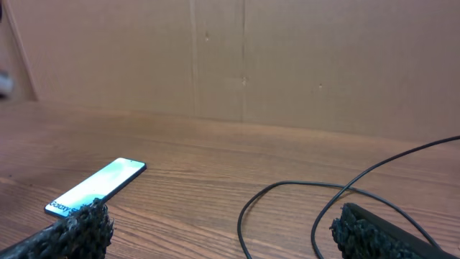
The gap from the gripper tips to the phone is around 15 in.
